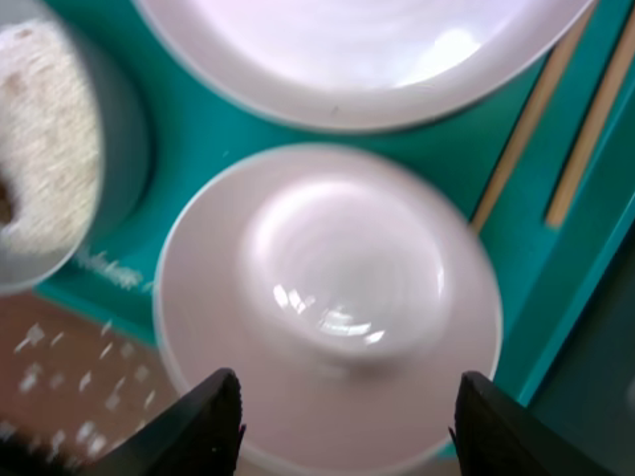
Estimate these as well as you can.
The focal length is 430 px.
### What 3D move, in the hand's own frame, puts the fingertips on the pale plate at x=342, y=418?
left 0.002 m, down 0.065 m, forward 0.052 m

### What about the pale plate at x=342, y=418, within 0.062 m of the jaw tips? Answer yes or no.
no

